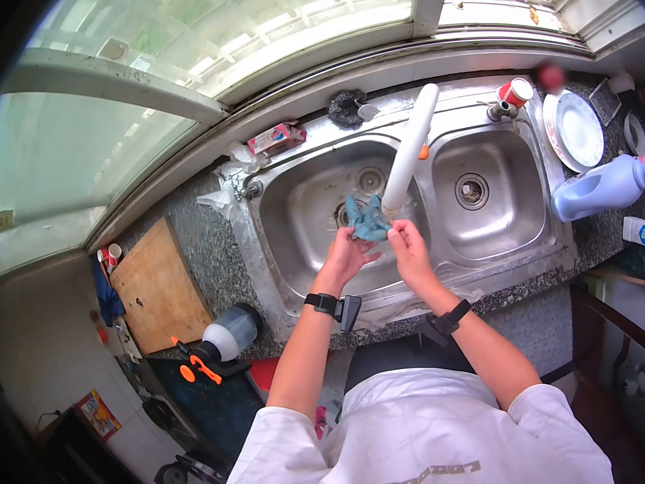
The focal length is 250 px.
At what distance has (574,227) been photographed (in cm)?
39.4

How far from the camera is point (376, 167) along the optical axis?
0.701 meters

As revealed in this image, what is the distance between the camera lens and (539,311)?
3.497 feet

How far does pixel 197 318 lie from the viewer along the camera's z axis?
70.6cm

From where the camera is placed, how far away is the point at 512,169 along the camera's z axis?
0.522m

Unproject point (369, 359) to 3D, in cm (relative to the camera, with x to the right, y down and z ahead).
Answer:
(12.3, 32.0, 61.0)

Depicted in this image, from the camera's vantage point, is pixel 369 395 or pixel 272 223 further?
pixel 272 223

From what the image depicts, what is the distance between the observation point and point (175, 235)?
687 millimetres

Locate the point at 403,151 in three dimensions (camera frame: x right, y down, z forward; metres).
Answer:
(0.078, -0.089, 0.223)

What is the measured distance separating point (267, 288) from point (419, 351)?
0.438 m

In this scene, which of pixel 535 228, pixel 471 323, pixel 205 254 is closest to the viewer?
pixel 471 323

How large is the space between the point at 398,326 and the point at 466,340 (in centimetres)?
24.4

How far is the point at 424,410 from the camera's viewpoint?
295 mm

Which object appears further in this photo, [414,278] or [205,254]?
[205,254]

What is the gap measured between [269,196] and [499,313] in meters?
1.367

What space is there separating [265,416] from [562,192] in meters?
0.720

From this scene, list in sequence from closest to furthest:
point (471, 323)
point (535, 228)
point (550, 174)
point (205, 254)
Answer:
point (471, 323)
point (550, 174)
point (535, 228)
point (205, 254)

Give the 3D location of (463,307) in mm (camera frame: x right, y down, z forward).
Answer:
(232, 109, 353)

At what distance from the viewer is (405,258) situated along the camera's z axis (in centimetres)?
39.2

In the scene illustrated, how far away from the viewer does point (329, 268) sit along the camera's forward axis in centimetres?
46.7

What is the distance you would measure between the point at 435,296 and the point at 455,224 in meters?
0.355

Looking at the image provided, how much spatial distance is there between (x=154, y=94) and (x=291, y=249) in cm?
54.7

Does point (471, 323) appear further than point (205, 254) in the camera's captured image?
No
